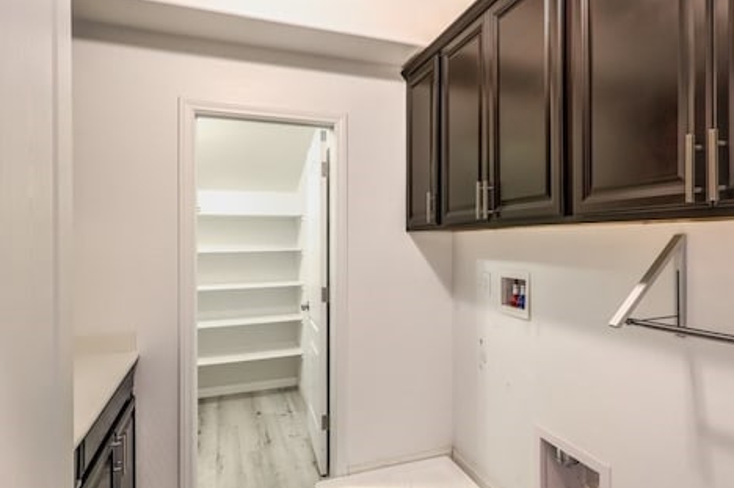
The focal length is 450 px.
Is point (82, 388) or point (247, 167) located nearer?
point (82, 388)

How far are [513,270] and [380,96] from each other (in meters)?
1.28

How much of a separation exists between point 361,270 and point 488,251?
739 millimetres

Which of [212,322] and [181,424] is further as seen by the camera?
[212,322]

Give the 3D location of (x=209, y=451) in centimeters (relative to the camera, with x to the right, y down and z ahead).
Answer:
(-106, 141, 310)

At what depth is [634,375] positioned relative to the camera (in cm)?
155

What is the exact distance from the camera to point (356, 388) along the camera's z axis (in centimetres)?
265

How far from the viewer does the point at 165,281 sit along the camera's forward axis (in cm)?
234

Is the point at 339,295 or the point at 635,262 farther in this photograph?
the point at 339,295

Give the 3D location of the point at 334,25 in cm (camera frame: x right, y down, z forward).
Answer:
(-15, -106, 230)

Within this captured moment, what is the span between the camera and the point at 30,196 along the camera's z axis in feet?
2.33

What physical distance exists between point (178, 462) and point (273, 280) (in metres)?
2.27

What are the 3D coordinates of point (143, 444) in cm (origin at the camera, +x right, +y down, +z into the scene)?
(-109, 99, 228)

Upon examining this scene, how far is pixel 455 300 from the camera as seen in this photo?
283 centimetres

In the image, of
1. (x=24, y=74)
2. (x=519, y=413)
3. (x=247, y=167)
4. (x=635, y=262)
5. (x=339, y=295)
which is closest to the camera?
(x=24, y=74)

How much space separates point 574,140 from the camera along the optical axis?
135cm

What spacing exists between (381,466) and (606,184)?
2.16m

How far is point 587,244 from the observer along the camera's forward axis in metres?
1.78

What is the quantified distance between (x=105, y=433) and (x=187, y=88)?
1627 millimetres

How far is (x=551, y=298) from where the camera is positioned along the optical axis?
77.8 inches

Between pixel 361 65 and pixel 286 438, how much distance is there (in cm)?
257

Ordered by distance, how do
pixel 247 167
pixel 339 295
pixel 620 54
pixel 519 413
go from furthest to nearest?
pixel 247 167, pixel 339 295, pixel 519 413, pixel 620 54

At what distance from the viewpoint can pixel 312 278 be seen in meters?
3.23
